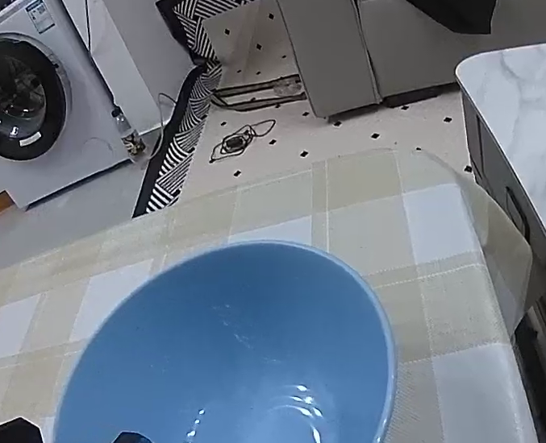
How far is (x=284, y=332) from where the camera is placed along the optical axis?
0.280 m

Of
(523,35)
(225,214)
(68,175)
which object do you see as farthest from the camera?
(68,175)

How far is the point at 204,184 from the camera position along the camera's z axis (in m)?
1.568

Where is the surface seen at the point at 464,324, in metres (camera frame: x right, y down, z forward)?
(0.121, 0.064, 0.291)

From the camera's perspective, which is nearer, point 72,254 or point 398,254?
point 398,254

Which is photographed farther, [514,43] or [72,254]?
[514,43]

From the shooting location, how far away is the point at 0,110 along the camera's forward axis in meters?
1.810

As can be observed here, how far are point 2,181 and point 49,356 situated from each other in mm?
1883

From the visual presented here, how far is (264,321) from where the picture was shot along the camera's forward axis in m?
0.286

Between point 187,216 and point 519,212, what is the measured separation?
37.3 cm

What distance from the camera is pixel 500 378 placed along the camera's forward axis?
254mm

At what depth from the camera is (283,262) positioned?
270 mm

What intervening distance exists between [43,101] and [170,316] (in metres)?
1.842

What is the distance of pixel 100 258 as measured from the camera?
0.510m

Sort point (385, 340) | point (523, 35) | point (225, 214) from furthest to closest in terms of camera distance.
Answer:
point (523, 35), point (225, 214), point (385, 340)

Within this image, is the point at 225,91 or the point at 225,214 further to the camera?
the point at 225,91

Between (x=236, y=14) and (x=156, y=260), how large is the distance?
6.306 feet

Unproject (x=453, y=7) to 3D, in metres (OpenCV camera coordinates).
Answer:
(0.456, -0.598, 1.187)

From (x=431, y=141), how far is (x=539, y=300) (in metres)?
0.823

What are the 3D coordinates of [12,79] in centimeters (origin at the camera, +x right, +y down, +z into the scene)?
(-107.7, -61.0, 176.5)

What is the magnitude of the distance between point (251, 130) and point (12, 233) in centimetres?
120.4

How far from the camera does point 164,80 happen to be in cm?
189.7

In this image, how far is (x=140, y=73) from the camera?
1731mm
